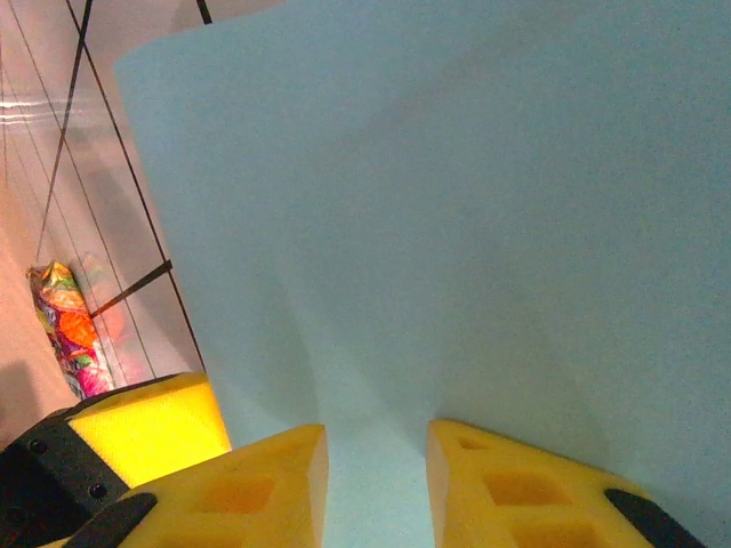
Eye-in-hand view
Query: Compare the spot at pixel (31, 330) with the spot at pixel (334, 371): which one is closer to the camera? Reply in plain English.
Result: Of the spot at pixel (31, 330) and the spot at pixel (334, 371), nearest the camera position is the spot at pixel (334, 371).
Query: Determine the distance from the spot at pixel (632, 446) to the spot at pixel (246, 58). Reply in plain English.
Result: A string stretched from the spot at pixel (632, 446) to the spot at pixel (246, 58) would measure 0.108 m.
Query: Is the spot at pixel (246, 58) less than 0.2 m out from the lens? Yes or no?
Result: yes
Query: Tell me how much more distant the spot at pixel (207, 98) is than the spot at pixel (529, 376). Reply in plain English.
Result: The spot at pixel (207, 98) sits deeper in the scene than the spot at pixel (529, 376), by 0.050 m.
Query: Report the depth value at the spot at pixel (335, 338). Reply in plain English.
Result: The estimated depth of the spot at pixel (335, 338) from the camera is 0.113 m.
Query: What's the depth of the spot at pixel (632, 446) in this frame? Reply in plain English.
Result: The range from the camera to the spot at pixel (632, 446) is 0.064 m.
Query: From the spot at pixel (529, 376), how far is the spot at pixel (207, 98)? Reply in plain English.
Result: The real-world distance between the spot at pixel (529, 376) and the spot at pixel (207, 98) is approximately 0.108 m.
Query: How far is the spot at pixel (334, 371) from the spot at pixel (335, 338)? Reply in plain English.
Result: The segment joining the spot at pixel (334, 371) and the spot at pixel (335, 338) has a length of 0.010 m.
